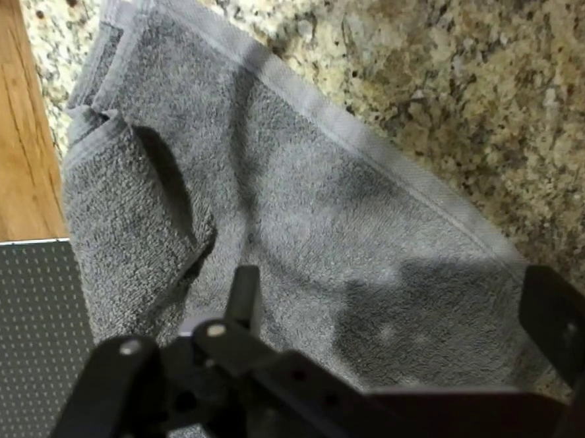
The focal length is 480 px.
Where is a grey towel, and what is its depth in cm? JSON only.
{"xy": [301, 191], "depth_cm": 33.8}
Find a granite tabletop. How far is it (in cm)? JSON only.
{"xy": [545, 105], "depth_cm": 32.5}
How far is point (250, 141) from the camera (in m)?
0.33
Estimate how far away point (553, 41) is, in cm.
31.2
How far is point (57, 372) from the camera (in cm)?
137.7
